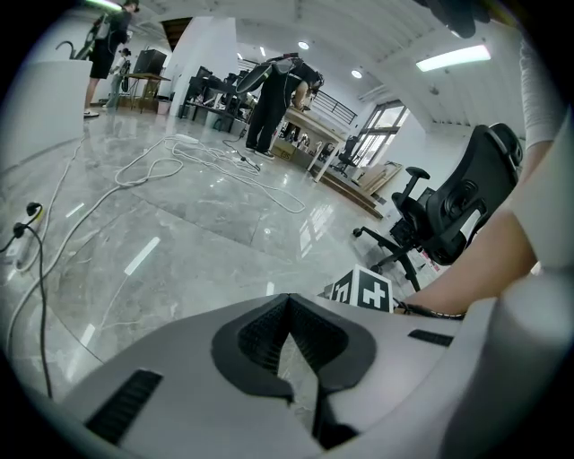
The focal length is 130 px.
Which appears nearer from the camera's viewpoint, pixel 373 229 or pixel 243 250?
pixel 243 250

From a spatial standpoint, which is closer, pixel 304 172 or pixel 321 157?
pixel 304 172

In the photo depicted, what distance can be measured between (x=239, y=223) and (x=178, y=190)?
0.29m

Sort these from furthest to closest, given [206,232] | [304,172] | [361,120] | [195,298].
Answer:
[361,120], [304,172], [206,232], [195,298]

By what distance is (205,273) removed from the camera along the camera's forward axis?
281 mm

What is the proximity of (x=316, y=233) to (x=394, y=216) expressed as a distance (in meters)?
2.64

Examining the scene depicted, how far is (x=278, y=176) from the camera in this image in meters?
1.23

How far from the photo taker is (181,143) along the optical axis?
801 mm

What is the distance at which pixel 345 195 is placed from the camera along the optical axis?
2475 millimetres

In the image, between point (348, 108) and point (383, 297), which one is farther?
point (348, 108)

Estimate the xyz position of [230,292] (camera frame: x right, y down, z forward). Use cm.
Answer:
(-12.4, 14.8, 27.8)

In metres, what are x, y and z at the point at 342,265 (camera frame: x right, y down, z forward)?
(0.260, 0.175, 0.580)

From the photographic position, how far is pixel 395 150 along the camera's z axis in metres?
2.91

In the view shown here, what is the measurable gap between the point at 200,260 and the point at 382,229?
8.290ft

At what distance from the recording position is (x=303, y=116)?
1.46m

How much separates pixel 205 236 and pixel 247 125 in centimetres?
294.3

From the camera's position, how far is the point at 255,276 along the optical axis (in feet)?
1.12

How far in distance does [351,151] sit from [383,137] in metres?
2.10

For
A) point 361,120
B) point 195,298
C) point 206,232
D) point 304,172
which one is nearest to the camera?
point 195,298

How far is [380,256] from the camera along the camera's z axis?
922mm

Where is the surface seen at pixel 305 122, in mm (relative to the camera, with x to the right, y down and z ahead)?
(283, -1501, 1623)

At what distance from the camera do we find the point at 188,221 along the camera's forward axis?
0.36 meters

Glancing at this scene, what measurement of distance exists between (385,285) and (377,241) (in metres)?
1.13
